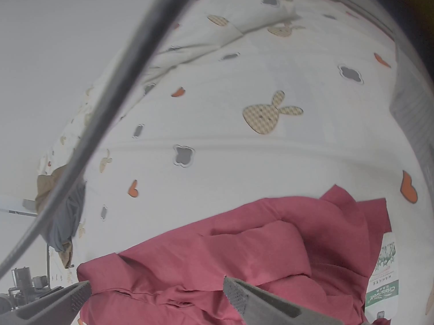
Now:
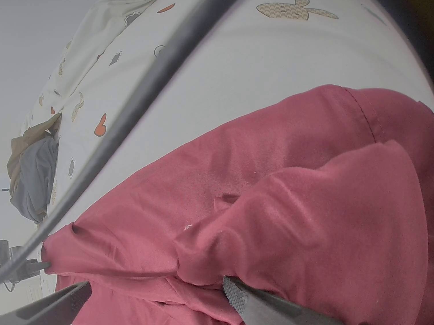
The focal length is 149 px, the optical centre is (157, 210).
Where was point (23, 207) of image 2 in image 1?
[50, 238]
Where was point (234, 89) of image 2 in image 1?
[219, 189]
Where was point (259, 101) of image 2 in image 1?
[231, 199]
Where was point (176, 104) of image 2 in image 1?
[188, 191]
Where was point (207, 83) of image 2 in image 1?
[205, 182]
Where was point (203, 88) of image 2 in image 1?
[203, 185]
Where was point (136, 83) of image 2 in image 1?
[160, 165]
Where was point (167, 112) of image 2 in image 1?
[182, 196]
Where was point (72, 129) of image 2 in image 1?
[102, 180]
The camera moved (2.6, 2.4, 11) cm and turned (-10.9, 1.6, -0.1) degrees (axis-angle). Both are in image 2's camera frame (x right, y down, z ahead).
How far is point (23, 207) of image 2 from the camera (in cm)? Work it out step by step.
Match in image 1: (50, 238)
Lens distortion: too large to triangulate
Estimated depth: about 44.0 cm
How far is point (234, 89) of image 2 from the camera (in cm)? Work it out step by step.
Match in image 1: (219, 189)
Lens distortion: too large to triangulate
Estimated depth: about 8.5 cm
